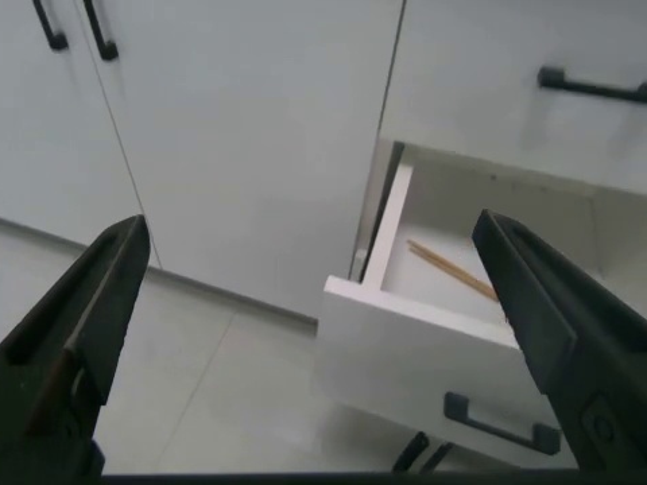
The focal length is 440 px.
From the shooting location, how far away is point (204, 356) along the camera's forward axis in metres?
0.895

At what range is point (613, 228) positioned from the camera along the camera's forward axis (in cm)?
65.3

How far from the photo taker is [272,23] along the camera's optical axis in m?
0.475

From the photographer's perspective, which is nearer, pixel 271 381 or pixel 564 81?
pixel 564 81

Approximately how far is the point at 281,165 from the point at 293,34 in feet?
0.580

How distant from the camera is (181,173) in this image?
67.3 cm

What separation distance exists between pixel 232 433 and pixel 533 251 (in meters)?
0.801

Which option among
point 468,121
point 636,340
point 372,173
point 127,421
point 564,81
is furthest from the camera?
point 127,421

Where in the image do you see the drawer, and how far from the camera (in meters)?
[383, 256], 0.453 meters

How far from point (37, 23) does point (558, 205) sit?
798mm

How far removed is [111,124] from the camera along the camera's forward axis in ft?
2.112

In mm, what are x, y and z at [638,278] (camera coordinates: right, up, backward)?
(363, -42, -561)

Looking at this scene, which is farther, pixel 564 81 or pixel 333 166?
pixel 333 166

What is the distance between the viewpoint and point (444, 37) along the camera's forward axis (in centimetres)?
44.3

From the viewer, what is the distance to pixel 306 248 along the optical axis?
2.334ft

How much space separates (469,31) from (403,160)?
0.553 ft

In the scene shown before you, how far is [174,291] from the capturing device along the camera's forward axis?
98.2 centimetres

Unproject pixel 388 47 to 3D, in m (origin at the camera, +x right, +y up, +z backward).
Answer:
(0.063, 0.197, -0.463)
